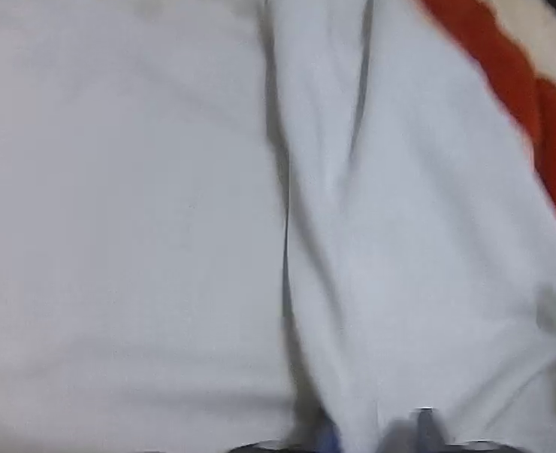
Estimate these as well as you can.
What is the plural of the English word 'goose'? Geese
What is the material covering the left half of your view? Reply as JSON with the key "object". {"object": "white cloth"}
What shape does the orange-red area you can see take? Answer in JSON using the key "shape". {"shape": "curved band"}
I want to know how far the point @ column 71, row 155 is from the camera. 21.5 cm.
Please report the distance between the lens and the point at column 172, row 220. 20.4 cm.
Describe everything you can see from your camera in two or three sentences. Pale, whitish fabric fills most of the view, with long folds running down the middle and fainter creases elsewhere. A reddish-orange material shows at one upper corner, next to something cream-coloured. Some blurry dark shapes are just visible along the bottom edge, probably parts of the gripper.
